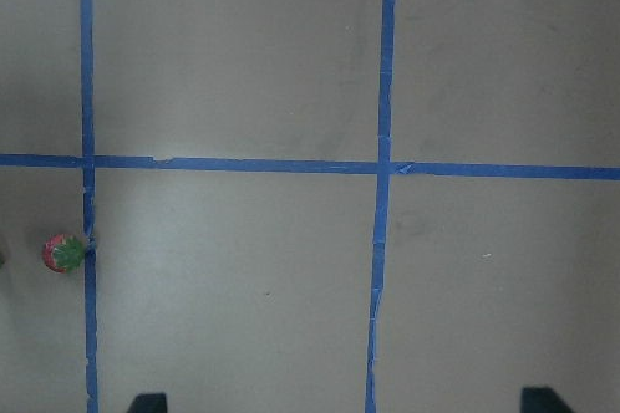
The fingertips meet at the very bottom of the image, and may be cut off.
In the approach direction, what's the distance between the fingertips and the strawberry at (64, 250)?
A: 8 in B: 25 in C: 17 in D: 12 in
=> D
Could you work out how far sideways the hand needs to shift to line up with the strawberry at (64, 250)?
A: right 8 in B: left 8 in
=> B
